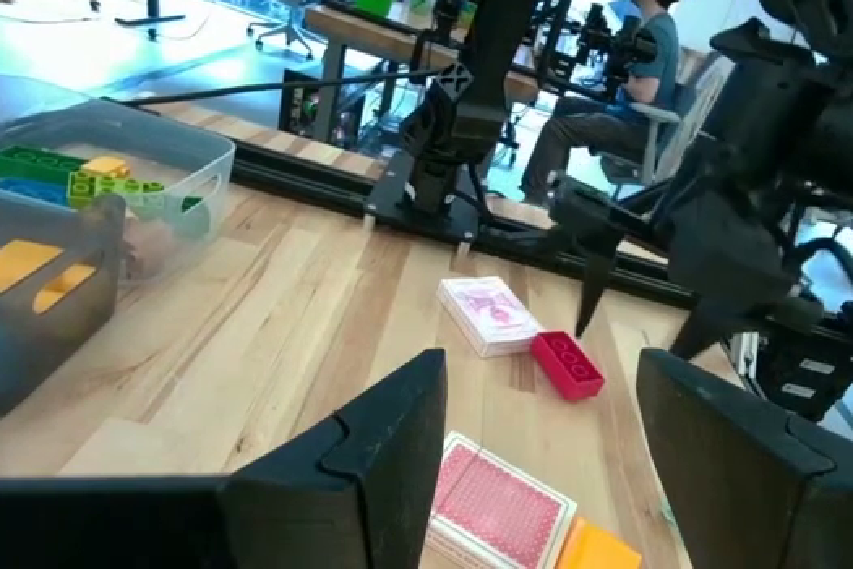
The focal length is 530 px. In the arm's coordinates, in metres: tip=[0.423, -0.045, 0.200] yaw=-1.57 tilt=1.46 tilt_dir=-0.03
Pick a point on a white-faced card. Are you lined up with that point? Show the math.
White-faced card: at (490, 312)
Going straight down, the gripper lands: below the picture
Gap right in the picture ≈ 0.027 m
Gap up in the picture ≈ 0.322 m
Picture right, in the arm's axes = (cos(yaw), sin(yaw)) = (cos(-1.57), sin(-1.57)) = (0.001, -1.000)
Picture up, in the arm's axes = (-sin(yaw), cos(yaw)) = (1.000, 0.001)
Move = gap right · picture right + gap up · picture up = 0.027 · (0.001, -1.000) + 0.322 · (1.000, 0.001) = (0.322, -0.027) m
Target = tip + move = (0.423, -0.045) + (0.322, -0.027) = (0.745, -0.072) m
Distance to move = √(0.322² + (-0.027)²) = 0.323 m
Lined up (within 0.02 m)? 0.323 ≥ 0.02, so no
